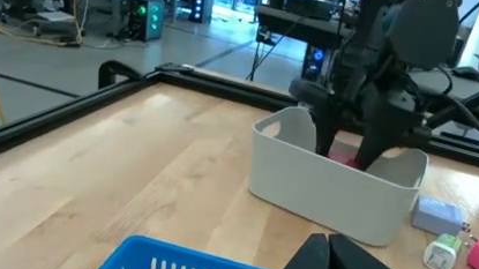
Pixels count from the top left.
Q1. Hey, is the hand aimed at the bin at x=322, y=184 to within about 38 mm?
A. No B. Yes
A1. A.

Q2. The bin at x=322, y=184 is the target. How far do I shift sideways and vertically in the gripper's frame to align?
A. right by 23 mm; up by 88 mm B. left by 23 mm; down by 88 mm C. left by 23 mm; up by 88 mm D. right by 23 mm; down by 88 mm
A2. D.

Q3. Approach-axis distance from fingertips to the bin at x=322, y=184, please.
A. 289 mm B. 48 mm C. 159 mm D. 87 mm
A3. A.

